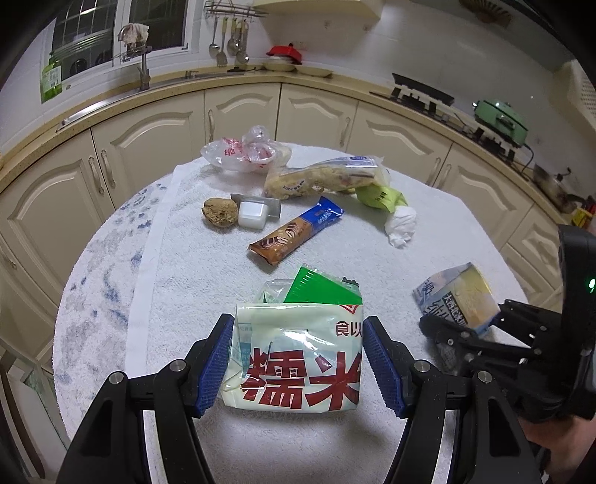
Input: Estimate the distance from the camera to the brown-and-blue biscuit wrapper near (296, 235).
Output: 225 mm
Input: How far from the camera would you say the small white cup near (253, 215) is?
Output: 232 mm
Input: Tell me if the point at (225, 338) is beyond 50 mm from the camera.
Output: Yep
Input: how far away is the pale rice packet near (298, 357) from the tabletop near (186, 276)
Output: 141 mm
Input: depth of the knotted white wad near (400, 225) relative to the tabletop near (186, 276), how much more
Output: 62 mm
